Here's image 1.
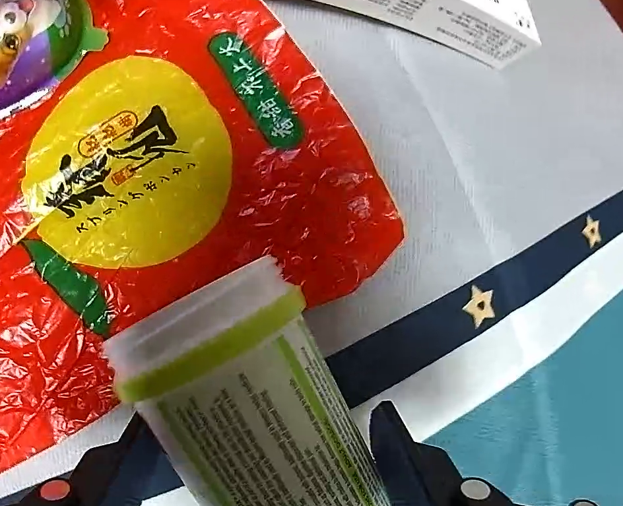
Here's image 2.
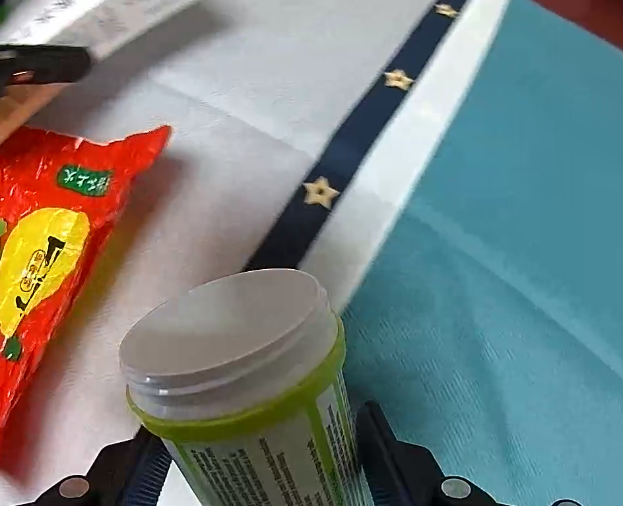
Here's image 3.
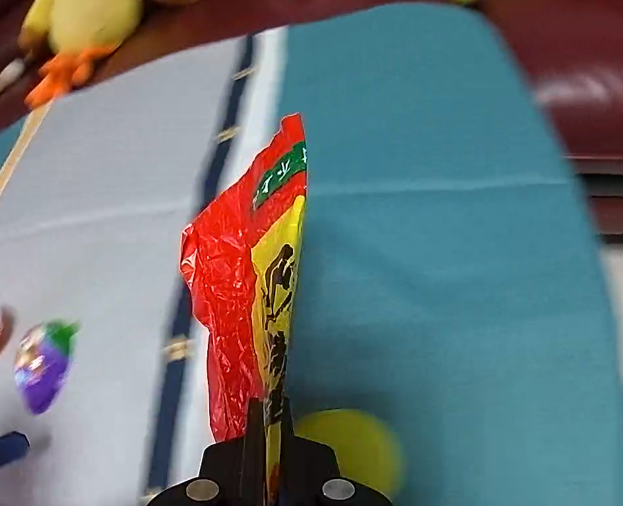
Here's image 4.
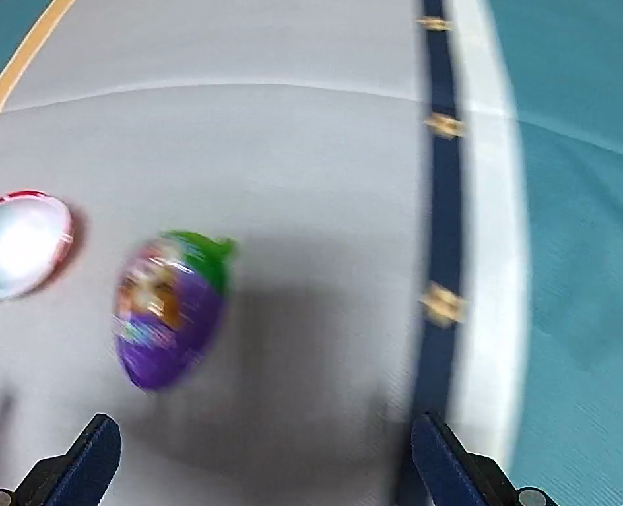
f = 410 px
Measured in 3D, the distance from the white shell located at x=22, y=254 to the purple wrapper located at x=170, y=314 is 98 mm.
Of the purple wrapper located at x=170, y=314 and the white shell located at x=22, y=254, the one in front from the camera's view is the purple wrapper.
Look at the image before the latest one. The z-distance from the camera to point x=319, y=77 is 329 mm.
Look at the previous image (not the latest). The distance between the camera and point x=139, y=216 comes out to 292 mm.
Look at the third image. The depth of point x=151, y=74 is 416 mm.
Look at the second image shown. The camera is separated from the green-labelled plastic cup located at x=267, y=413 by 72 mm.
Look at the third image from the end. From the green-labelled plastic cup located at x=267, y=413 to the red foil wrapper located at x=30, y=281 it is 148 mm.
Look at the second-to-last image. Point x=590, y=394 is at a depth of 157 mm.
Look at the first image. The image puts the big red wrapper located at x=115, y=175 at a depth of 122 mm.
